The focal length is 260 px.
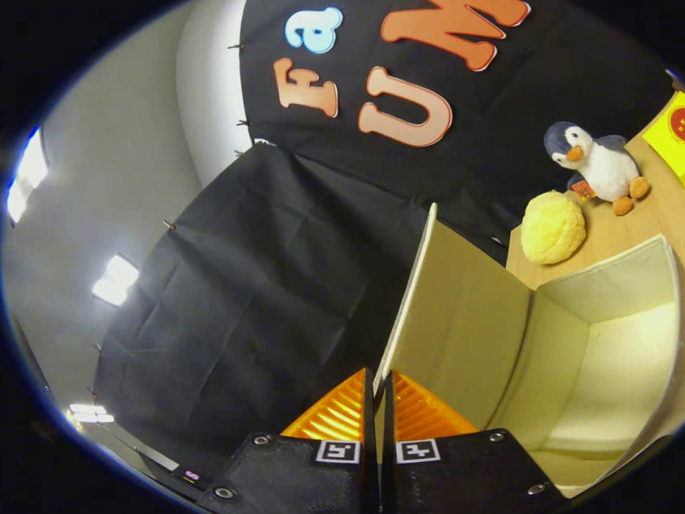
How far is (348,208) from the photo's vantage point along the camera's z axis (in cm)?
112.7

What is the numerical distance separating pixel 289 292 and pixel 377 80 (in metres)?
0.903

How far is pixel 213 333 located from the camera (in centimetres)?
88.6

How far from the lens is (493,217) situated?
2.916ft

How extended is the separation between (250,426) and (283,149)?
147.6 centimetres

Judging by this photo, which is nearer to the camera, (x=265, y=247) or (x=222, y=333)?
(x=222, y=333)

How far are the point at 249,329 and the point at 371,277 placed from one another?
1.719 ft

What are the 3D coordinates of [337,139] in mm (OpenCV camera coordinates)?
(-34, -564, 980)

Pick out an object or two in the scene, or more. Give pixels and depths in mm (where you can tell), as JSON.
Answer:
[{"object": "storage box", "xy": [672, 287]}, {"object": "yellow bun-shaped toy", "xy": [552, 227], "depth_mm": 376}, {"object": "lid", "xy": [464, 317]}, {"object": "plush penguin", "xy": [593, 163]}]

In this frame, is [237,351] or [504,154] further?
[237,351]

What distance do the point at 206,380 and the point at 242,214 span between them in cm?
82.7

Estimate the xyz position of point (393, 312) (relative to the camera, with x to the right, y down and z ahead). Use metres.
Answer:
(0.189, 0.239, 0.934)

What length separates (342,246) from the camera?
105.1cm

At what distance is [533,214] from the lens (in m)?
0.437

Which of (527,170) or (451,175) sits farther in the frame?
(451,175)

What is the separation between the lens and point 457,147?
707 millimetres

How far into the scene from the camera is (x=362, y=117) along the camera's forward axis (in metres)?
0.798

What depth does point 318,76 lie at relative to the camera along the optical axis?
0.694 meters
